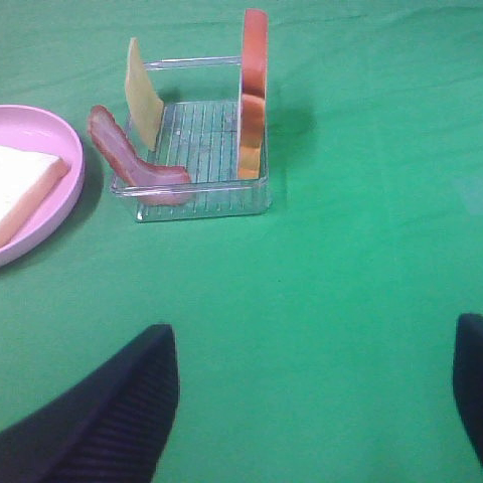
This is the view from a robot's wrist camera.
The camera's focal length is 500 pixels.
Centering the tool tip on the cheese seen at 21,176 calls for a sideways translation of 254 mm to the left.
The distance from the camera to the cheese seen at 21,176 is 461 mm.
From the lens, the bacon strip seen at 111,141 is about 426 mm away.
